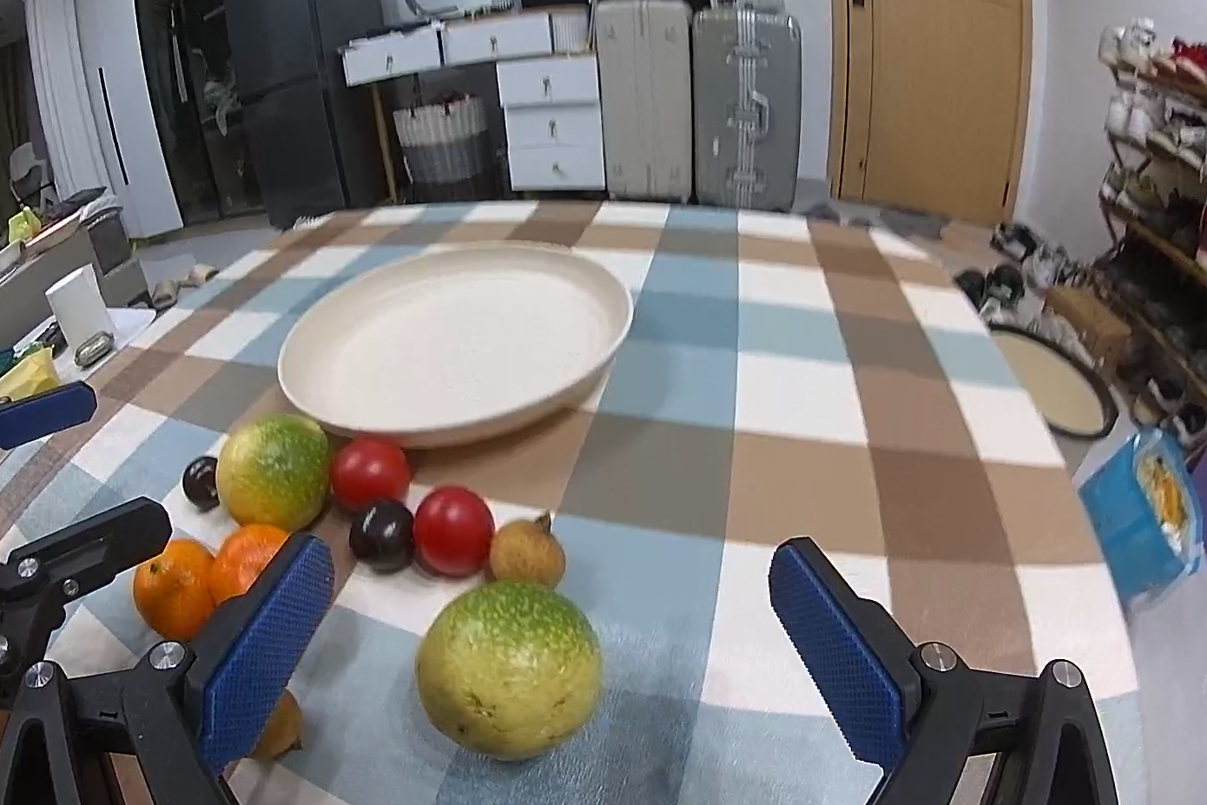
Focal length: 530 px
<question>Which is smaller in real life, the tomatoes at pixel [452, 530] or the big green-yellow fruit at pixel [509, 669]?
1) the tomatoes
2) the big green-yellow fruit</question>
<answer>1</answer>
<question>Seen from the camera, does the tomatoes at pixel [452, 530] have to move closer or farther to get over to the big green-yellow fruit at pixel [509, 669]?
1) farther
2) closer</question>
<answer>2</answer>
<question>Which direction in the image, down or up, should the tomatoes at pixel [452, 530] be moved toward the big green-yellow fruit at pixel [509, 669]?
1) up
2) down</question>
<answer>2</answer>
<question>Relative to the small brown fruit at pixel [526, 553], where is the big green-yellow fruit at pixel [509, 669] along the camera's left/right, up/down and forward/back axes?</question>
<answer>left by 2 millimetres, down by 12 millimetres and back by 55 millimetres</answer>
